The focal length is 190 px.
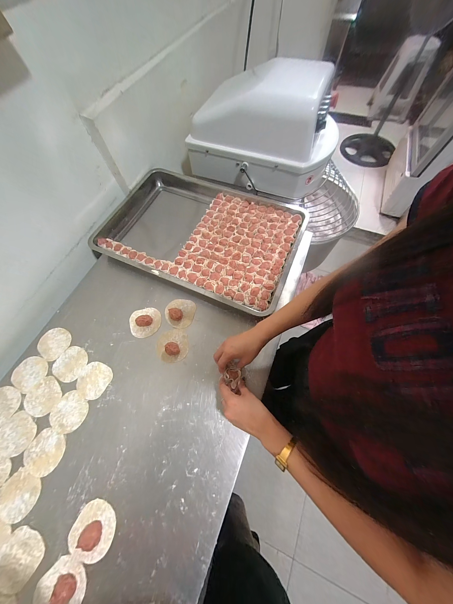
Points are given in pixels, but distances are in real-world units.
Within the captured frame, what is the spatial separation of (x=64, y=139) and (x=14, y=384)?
0.623 m

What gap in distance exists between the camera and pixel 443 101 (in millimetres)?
1328

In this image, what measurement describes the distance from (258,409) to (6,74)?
2.671ft

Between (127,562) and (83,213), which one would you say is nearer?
(127,562)

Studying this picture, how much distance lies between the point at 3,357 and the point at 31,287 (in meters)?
0.181

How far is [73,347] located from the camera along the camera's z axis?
505 mm

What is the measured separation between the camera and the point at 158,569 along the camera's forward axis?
0.345 m

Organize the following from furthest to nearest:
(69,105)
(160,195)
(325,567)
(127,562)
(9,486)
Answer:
(325,567)
(160,195)
(69,105)
(9,486)
(127,562)

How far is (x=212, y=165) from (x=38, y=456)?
3.299 ft

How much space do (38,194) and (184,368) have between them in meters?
0.574

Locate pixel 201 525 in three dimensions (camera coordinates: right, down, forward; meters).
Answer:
(-0.047, 0.419, 0.364)

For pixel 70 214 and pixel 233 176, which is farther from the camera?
pixel 233 176

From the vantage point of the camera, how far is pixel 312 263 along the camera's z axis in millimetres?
1002

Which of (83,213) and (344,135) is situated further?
(344,135)

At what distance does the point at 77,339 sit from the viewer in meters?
0.514

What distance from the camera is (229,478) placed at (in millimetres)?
390

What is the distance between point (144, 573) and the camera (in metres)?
0.343

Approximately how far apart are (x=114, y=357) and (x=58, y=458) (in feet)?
0.722

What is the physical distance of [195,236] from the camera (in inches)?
23.72

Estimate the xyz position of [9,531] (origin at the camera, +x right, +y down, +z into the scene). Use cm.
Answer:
(-41.3, 43.5, 36.7)

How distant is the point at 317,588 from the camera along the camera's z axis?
866 millimetres

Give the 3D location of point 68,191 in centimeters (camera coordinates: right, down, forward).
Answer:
(-44.0, -30.8, 53.9)

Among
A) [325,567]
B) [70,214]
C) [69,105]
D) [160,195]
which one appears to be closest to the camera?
[69,105]
